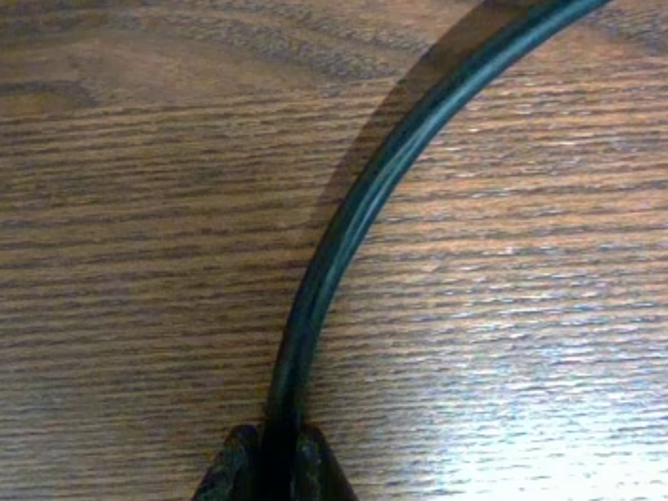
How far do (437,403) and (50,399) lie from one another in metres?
0.06

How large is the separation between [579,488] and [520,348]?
0.03 metres

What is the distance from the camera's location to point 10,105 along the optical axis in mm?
96

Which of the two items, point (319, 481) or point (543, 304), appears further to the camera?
point (543, 304)

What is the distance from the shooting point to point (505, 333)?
0.334ft

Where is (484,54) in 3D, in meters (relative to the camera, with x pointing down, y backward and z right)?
(-0.031, -0.098, 0.023)

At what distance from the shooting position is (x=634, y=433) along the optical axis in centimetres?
10.3

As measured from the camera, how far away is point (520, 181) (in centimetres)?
10.2

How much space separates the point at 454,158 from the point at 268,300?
3.8cm

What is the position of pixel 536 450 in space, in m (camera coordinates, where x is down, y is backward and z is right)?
(0.032, -0.102, 0.032)

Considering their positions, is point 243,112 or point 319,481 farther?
point 243,112

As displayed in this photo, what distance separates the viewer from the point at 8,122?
0.10 m

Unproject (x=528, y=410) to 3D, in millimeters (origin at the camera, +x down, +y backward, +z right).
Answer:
(26, -102, 31)

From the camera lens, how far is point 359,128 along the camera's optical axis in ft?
0.33

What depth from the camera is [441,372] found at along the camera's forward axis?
3.99 inches

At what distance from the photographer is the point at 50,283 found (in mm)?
97

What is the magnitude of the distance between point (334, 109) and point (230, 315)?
0.123 ft

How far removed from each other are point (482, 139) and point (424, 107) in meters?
0.01

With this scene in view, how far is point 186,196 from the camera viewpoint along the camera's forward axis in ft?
0.32

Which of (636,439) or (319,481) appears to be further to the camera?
(636,439)

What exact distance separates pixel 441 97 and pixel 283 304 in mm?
41
